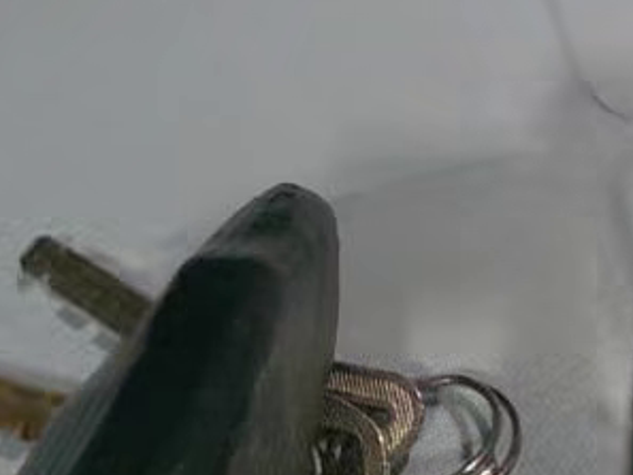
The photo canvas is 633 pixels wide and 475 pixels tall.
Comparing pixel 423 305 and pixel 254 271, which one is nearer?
pixel 254 271

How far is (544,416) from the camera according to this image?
3.97 inches

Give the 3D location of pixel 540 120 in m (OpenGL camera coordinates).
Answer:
(0.034, 0.018, -0.127)

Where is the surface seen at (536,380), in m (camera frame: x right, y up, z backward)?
(0.026, -0.017, -0.103)

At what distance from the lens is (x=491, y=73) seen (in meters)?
0.134

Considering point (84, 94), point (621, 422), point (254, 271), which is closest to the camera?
point (254, 271)

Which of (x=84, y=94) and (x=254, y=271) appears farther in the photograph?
(x=84, y=94)

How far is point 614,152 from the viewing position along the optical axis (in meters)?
0.122

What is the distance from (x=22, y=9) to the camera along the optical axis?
156 mm

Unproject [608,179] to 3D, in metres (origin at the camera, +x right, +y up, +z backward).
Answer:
(0.042, 0.008, -0.119)

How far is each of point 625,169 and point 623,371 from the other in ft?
0.105

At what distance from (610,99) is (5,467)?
96 mm

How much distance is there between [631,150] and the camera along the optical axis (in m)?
0.122

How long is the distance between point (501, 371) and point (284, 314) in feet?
0.126

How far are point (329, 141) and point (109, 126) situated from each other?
0.033 meters

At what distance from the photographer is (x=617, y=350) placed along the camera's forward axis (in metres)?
0.104

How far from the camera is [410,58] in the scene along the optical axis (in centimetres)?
13.8

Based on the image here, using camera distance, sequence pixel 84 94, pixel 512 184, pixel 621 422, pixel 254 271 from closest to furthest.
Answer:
pixel 254 271, pixel 621 422, pixel 512 184, pixel 84 94

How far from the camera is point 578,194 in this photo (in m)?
0.118

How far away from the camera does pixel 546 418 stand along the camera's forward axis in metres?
0.101

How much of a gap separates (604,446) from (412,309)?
2.9cm

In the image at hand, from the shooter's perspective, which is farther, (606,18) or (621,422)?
(606,18)
